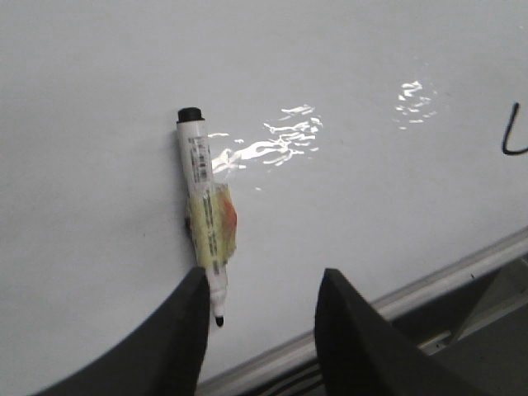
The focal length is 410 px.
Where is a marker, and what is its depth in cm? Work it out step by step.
Location: (208, 195)
Edges: (196, 108), (223, 314)
Apparent size = √((223 - 196)² + (314 - 108)²) = 208 px
Real size ≈ 12.2 cm
Distance = focal length · real size / apparent size = 410 · 12.2 / 208 = 24.0 cm
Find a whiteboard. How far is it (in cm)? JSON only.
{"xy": [356, 115], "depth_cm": 26.3}
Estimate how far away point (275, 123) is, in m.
0.249
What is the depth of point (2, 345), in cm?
22.7
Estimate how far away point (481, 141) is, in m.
0.290
